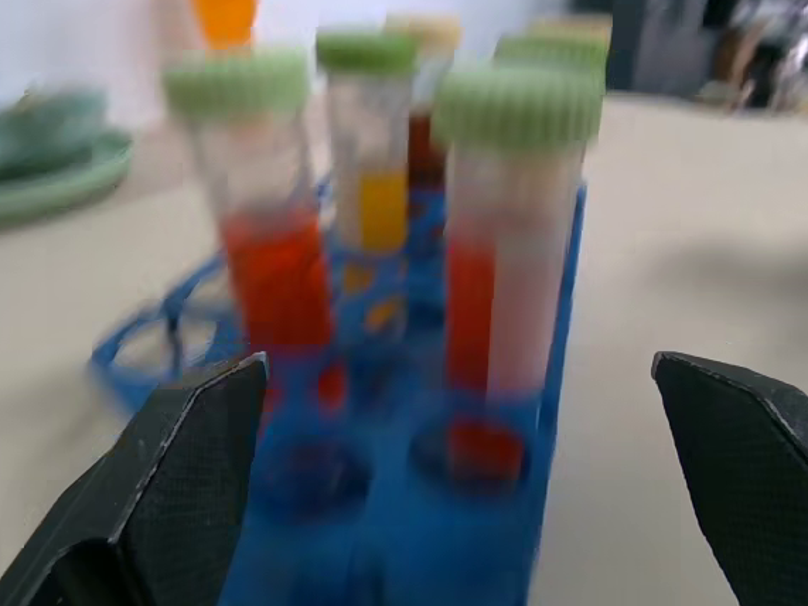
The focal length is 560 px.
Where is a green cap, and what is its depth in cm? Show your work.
Pixel: (514, 108)
Opposite edges: (435, 102), (600, 113)
Size in pixels = sqrt((600 - 435)**2 + (113 - 102)**2) = 165 px
True size ~ 3.0 cm
Depth = focal length * true size / size in pixels = 560 * 3.0 / 165 = 10.2 cm
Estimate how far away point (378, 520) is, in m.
0.108
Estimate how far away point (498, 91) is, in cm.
9.6
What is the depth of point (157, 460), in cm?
6.3
